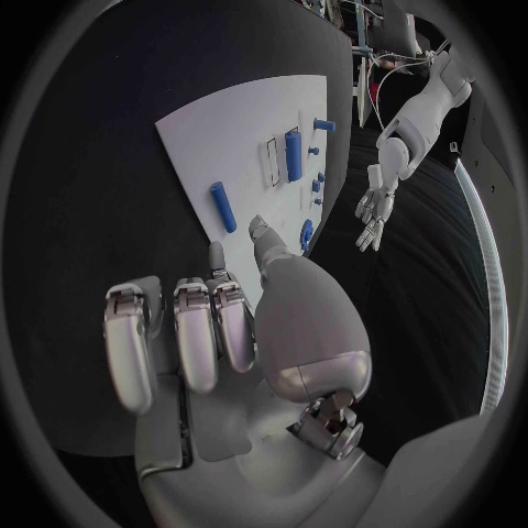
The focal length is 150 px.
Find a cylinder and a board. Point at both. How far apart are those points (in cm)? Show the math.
Cylinder: at (224, 205), depth: about 14.9 cm
Board: at (220, 132), depth: about 12.9 cm
Offset across the image: about 6.1 cm
Depth offset = 14.9 - 12.9 = 2.0 cm
Straight-line distance = sqrt(offset across the image^2 + depth offset^2) = sqrt(6.1^2 + 2.0^2) = 6.4 cm
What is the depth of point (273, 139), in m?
0.172
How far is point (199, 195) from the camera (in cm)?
13.8
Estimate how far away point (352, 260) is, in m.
0.837
